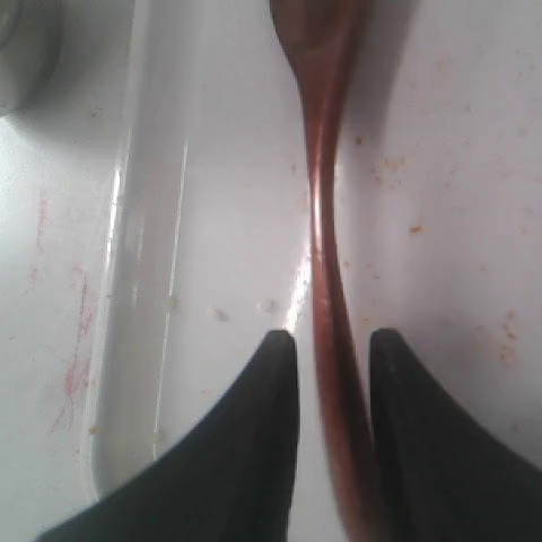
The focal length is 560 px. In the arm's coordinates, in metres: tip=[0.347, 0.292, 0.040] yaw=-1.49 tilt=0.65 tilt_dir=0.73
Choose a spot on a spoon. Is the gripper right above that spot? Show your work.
Spoon: at (339, 23)
Spot straight below the gripper: (377, 381)
Offset right in the image: about 0.002 m
Offset up in the image: about 0.087 m
Image right, in the arm's axes = (cos(yaw), sin(yaw)) = (cos(-1.49), sin(-1.49)) = (0.081, -0.997)
Image up, in the arm's axes = (-sin(yaw), cos(yaw)) = (0.997, 0.081)
Move = offset right * image right + offset up * image up = 0.002 * (0.081, -0.997) + 0.087 * (0.997, 0.081) = (0.087, 0.005) m
New position = tip + move = (0.347, 0.292) + (0.087, 0.005) = (0.434, 0.297) m
Length of the move = sqrt(0.087^2 + 0.005^2) = 0.087 m
Lined up (within 0.02 m)? 0.087 >= 0.02, so no
